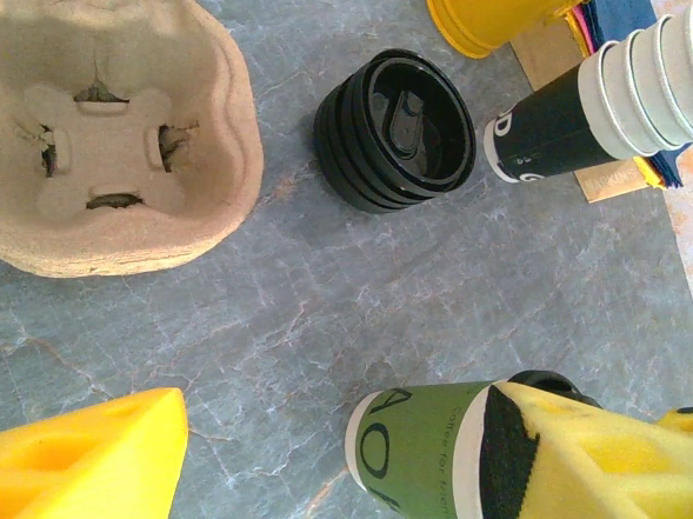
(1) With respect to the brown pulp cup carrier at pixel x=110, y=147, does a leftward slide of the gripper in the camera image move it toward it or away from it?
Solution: Toward it
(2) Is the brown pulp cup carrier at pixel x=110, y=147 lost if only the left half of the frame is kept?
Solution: No
